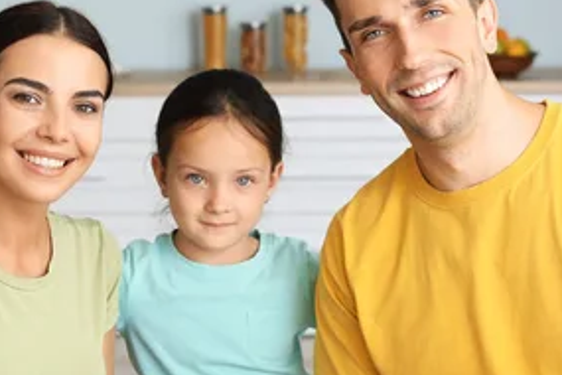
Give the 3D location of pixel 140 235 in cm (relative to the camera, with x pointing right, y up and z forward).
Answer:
(-42, -15, 490)

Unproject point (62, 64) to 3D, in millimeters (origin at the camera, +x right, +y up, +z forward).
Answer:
(-264, 149, 1958)

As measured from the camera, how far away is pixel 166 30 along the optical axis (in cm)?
538

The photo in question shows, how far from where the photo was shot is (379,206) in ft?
6.77

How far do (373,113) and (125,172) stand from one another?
2.50 ft

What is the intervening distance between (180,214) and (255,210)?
0.34 feet

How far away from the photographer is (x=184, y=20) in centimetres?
538

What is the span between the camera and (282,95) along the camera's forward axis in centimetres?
481

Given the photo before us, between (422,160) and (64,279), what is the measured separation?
474mm

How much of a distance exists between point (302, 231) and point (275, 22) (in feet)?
2.71

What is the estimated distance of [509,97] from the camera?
2.06 metres

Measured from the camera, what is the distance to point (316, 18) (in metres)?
5.36

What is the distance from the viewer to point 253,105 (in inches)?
87.5

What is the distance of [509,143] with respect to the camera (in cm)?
202

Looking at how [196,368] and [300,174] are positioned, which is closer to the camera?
[196,368]

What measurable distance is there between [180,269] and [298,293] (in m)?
0.17

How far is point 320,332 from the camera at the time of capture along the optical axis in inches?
82.8

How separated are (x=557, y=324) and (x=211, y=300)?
492 mm

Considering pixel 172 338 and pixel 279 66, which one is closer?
pixel 172 338

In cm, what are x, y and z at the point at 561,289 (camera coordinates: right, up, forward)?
(34, -12, 196)

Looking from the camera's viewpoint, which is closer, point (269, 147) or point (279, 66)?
point (269, 147)
